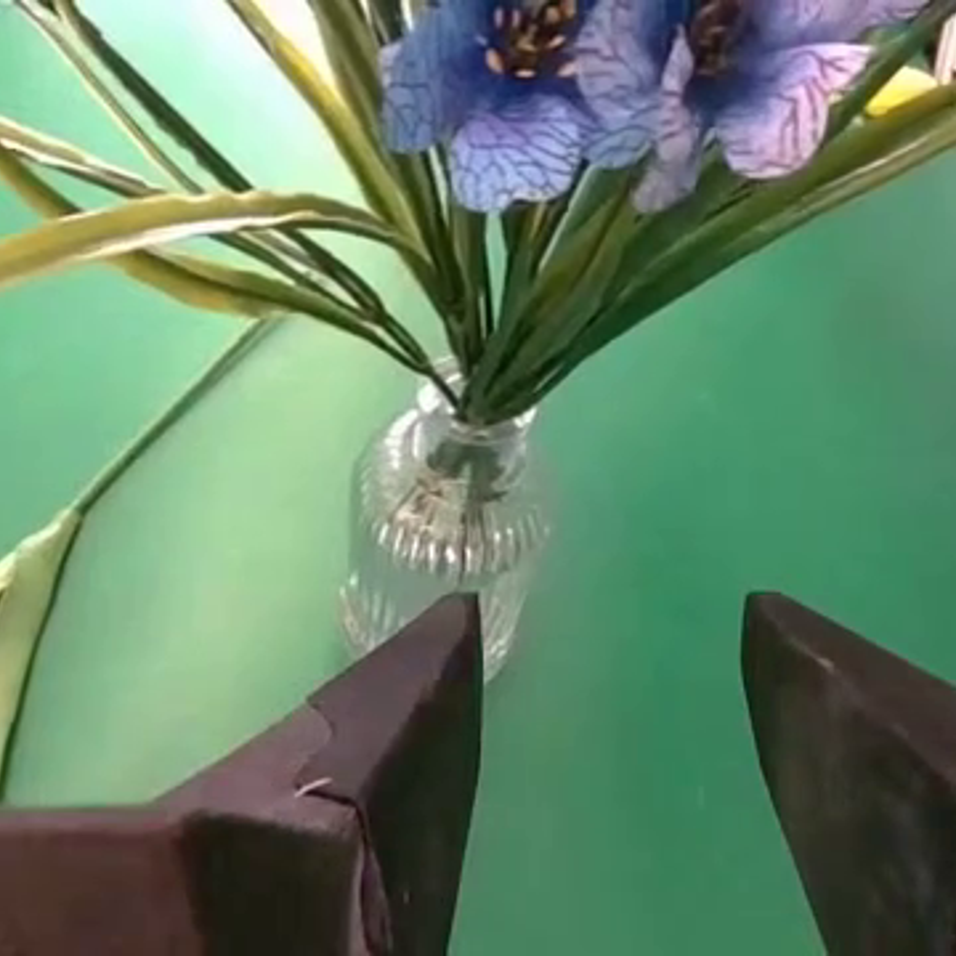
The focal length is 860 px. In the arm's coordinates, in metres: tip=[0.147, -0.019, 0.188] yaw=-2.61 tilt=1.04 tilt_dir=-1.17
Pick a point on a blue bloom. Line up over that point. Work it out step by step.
Blue bloom: pixel (481, 91)
Spot straight below the gripper: (432, 939)
Gap right in the picture ≈ -0.027 m (measured parallel to the ground, though from here the point appears right of the landing spot)
Gap up in the picture ≈ 0.043 m
Picture right, in the arm's axes = (cos(yaw), sin(yaw)) = (cos(-2.61), sin(-2.61)) = (-0.862, -0.507)
Picture up, in the arm's axes = (-sin(yaw), cos(yaw)) = (0.507, -0.862)
Move = gap right × picture right + gap up × picture up = -0.027 × (-0.862, -0.507) + 0.043 × (0.507, -0.862) = (0.045, -0.023) m
Goal = tip + move = (0.147, -0.019) + (0.045, -0.023) = (0.192, -0.042) m
Distance to move = √(0.045² + (-0.023)²) = 0.051 m
Lined up already (within 0.02 m)? 0.051 ≥ 0.02, so no
